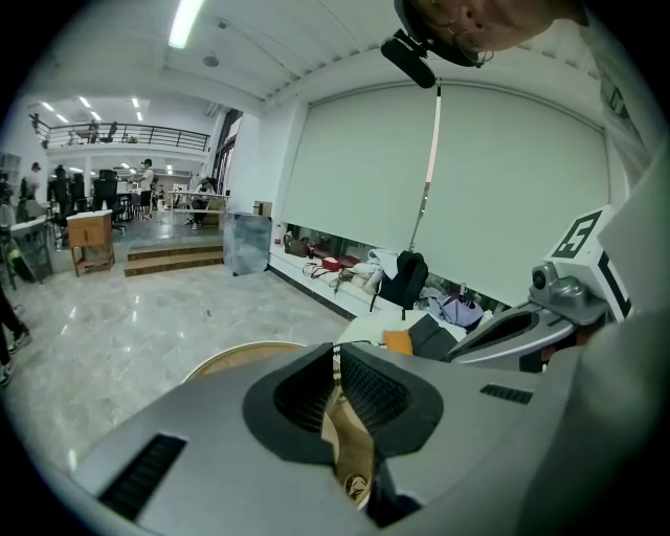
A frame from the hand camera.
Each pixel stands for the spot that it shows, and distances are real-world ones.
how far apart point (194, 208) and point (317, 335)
3.37 m.
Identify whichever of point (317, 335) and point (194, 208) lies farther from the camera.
Point (194, 208).
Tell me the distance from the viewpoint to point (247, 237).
1.84 m.
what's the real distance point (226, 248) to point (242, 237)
0.41 m.
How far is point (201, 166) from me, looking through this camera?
4.87 m.
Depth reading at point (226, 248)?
1.94 m.
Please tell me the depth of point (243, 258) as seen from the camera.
1.88 m.
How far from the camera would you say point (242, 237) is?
1.78 m.
